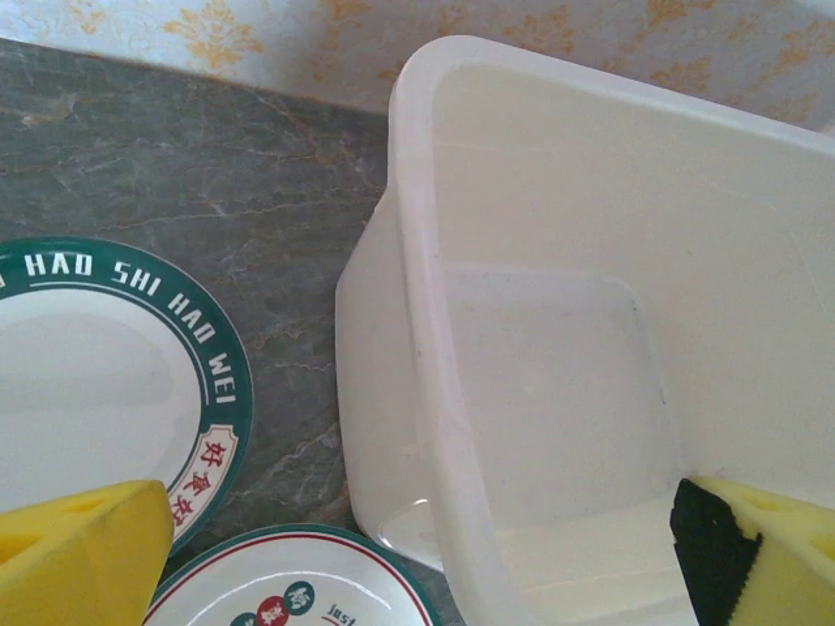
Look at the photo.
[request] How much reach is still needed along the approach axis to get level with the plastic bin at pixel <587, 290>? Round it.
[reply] 13 in
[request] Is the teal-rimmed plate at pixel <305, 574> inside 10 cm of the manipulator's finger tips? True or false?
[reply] false
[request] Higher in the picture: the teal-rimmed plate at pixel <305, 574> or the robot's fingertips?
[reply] the robot's fingertips
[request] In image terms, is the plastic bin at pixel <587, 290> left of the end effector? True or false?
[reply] false
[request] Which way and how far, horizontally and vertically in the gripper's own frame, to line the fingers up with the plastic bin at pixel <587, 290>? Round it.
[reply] right 6 in, down 4 in
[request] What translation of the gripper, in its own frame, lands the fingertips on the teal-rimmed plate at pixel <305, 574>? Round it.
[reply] left 2 in, down 7 in, forward 5 in
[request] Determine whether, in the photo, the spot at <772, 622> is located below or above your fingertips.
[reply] below
